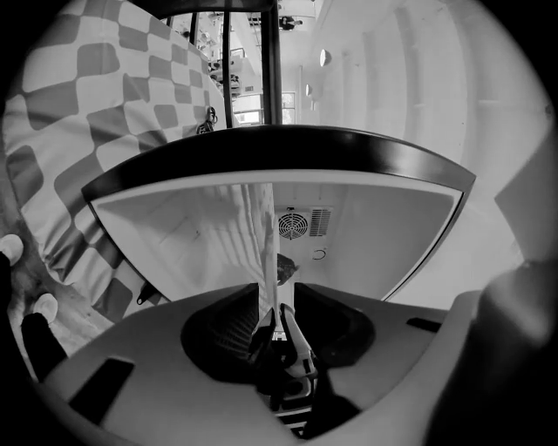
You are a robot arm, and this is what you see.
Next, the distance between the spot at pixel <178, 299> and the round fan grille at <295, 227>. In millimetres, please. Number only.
318

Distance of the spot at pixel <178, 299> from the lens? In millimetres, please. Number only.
219

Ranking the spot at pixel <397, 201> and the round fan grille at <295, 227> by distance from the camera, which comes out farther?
round fan grille at <295, 227>

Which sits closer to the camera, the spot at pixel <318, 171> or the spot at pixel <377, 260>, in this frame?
spot at pixel <318, 171>

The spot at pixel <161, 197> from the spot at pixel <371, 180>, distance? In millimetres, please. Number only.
302

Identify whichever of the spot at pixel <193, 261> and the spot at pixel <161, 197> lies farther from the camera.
spot at pixel <193, 261>

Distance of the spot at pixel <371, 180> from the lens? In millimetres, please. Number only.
62

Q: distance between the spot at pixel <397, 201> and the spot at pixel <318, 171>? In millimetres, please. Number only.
167

